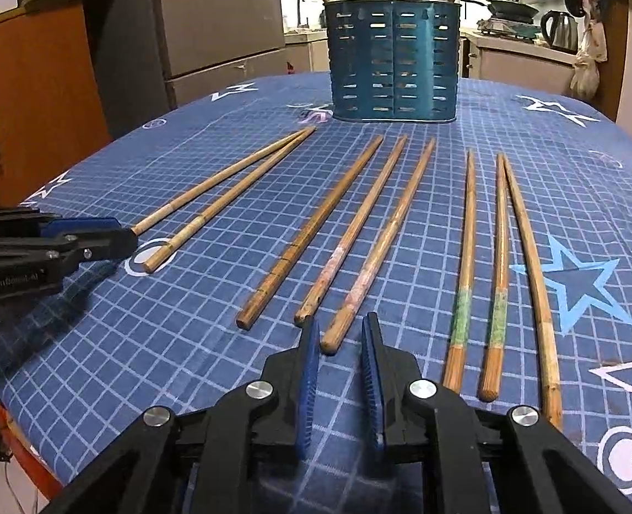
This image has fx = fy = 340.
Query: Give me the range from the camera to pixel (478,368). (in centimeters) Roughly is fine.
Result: 11
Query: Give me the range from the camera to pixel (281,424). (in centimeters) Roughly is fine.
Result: 7
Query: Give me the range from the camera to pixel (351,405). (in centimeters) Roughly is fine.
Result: 11
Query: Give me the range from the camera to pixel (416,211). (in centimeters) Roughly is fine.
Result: 20
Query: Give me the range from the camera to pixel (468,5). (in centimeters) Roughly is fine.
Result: 230
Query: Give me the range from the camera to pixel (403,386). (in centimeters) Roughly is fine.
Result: 9
